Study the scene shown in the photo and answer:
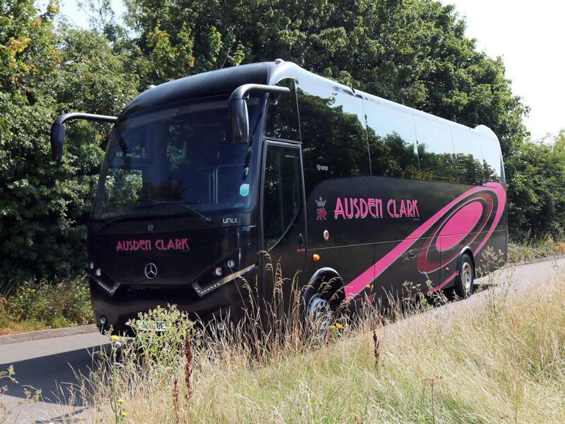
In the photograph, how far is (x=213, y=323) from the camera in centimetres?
556

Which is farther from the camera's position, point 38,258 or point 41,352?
point 38,258

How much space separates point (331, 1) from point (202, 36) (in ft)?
18.8

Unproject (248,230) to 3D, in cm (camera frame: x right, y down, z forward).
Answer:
(-35, 19, 562)

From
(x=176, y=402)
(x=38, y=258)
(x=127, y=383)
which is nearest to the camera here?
(x=176, y=402)

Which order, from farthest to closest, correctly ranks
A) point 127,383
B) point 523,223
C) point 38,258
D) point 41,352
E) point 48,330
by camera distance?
1. point 523,223
2. point 38,258
3. point 48,330
4. point 41,352
5. point 127,383

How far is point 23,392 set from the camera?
17.7 feet

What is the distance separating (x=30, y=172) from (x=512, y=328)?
29.2 feet

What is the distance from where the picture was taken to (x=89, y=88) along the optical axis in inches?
453

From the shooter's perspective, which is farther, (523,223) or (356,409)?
(523,223)

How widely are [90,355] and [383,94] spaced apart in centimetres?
1568

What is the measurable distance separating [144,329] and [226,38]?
1586 cm

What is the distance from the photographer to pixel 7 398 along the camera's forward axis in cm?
525

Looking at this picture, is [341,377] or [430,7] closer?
[341,377]

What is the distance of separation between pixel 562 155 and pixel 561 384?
26157 mm

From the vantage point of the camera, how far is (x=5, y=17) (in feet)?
30.6

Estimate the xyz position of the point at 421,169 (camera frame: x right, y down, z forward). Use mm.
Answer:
(2478, -755, 9677)

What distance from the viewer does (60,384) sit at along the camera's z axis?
18.8 ft

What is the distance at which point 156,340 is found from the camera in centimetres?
356

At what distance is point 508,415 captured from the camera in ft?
11.1

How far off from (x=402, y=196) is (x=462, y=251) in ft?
10.1

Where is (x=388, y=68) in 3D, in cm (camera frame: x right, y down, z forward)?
(393, -534, 2025)

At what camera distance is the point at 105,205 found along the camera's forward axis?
6.55 meters
